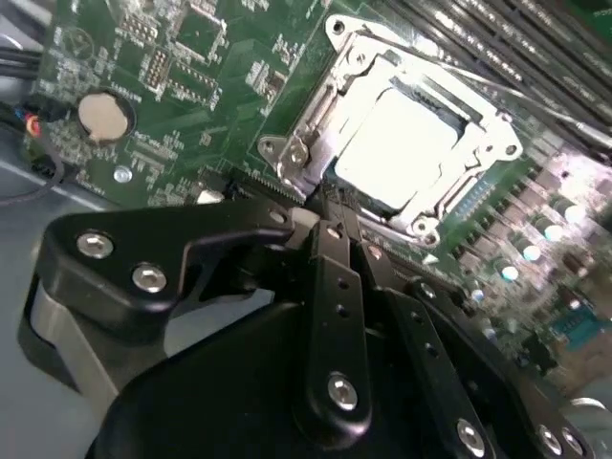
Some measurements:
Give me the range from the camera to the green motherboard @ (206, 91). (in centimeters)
15.7 centimeters.

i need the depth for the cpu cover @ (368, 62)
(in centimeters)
14.6 centimeters.

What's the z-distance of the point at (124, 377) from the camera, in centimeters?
6.3 centimeters.

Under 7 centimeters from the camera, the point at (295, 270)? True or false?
False.

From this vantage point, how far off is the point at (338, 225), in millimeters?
129 millimeters.

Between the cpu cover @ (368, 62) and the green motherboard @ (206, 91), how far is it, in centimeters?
6.7 centimeters.

